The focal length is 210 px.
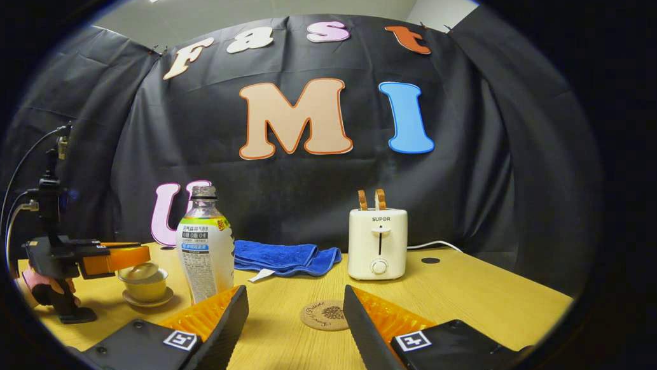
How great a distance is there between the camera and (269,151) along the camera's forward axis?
2.142 ft

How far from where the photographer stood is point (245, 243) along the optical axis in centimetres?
64.2

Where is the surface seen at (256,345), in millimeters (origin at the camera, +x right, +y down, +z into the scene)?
(-80, 222, 164)

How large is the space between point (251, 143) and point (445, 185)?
0.68 meters

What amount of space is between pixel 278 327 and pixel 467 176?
0.73 m

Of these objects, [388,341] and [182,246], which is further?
[182,246]

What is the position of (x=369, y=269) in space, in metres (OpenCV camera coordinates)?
(0.090, 0.196, 0.385)

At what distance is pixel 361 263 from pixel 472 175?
0.54 meters

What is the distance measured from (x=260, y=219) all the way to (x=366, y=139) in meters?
0.47

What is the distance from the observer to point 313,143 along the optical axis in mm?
647

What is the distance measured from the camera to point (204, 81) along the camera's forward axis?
0.64 metres

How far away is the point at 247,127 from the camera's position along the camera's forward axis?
0.66 meters

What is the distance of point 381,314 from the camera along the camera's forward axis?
0.313 ft

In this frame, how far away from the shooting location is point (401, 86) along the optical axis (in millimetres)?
634

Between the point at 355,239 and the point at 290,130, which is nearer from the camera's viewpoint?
the point at 355,239

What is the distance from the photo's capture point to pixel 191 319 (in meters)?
0.07

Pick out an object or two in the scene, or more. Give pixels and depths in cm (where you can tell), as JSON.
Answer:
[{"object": "teacup", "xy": [146, 288], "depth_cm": 17.3}, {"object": "blue towel", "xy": [282, 256], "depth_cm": 56.7}, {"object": "wooden table", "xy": [465, 298]}, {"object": "white cord", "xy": [430, 243]}]

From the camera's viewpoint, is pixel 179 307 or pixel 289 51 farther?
pixel 289 51
